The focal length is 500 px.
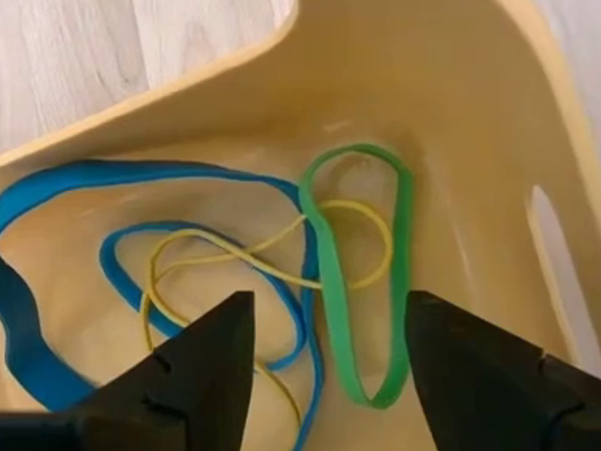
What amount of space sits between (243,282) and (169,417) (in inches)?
3.98

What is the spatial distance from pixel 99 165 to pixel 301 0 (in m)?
0.068

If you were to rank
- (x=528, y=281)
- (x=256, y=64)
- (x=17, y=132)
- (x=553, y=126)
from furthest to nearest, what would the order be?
(x=17, y=132) > (x=528, y=281) > (x=256, y=64) > (x=553, y=126)

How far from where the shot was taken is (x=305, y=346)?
0.507ft

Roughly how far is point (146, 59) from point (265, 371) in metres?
0.109

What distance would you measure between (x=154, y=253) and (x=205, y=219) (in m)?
0.021

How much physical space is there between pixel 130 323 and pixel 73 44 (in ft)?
0.326

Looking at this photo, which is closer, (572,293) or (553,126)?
(553,126)

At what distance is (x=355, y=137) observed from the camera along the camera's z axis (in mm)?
145

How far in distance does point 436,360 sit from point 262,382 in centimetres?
8.1

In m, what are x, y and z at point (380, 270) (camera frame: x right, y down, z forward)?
(0.023, 0.013, 0.148)

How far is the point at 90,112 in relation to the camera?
17.2cm

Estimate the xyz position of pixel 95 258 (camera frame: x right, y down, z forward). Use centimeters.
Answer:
(-7.0, 1.1, 16.9)

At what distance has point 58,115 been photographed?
0.175m

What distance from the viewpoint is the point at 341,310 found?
145 mm

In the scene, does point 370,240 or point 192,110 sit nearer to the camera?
point 192,110

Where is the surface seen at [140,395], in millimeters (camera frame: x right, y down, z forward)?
(-20, 21, 61)

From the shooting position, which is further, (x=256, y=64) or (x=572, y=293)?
(x=572, y=293)

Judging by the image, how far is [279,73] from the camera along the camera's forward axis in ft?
0.375

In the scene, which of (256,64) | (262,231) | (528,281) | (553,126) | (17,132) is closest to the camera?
(553,126)

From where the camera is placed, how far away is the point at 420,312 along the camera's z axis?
3.84 inches

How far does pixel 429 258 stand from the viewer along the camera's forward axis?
5.75 inches

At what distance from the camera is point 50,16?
0.569 feet
